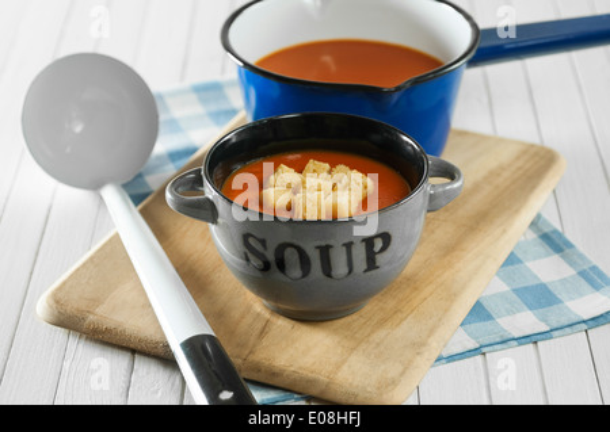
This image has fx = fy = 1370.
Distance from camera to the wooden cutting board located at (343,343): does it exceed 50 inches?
No.
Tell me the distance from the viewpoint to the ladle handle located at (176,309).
72.4 centimetres.
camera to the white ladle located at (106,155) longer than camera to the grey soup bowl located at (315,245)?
Yes.
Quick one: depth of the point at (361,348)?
72.3 centimetres.
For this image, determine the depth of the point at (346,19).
92.2 centimetres.
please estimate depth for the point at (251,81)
83.3 centimetres.
